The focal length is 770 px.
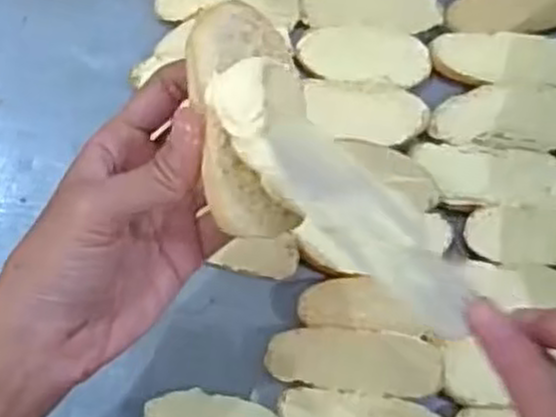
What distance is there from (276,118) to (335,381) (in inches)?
8.87

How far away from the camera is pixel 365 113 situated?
1.659 feet

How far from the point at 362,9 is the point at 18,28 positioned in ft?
0.768

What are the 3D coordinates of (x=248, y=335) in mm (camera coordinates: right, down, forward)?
(-19, 76, 473)

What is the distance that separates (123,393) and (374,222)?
23.4 cm

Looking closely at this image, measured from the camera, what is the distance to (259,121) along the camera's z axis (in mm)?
278

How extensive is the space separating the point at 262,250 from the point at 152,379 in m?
0.102

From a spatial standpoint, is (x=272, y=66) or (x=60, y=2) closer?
(x=272, y=66)

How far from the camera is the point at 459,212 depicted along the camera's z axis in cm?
50.3

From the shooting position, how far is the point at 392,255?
278mm

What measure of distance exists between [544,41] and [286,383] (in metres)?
0.282

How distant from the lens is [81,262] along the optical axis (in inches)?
11.07

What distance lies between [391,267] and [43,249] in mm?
124

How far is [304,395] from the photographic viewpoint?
0.455 metres

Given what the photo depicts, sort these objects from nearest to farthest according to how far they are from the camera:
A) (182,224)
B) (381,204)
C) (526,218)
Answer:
(381,204) → (182,224) → (526,218)

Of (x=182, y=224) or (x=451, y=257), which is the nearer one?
(x=182, y=224)

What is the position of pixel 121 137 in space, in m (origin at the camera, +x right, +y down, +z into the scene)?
(-0.065, -0.030, 0.317)

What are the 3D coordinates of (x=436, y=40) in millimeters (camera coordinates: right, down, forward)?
(102, -112, 535)

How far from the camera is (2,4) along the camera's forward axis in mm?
509

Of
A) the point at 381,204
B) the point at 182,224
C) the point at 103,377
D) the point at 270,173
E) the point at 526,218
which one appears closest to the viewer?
the point at 270,173

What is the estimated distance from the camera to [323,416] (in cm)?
44.9

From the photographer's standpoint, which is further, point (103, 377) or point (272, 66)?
point (103, 377)

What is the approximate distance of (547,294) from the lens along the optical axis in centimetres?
49.4
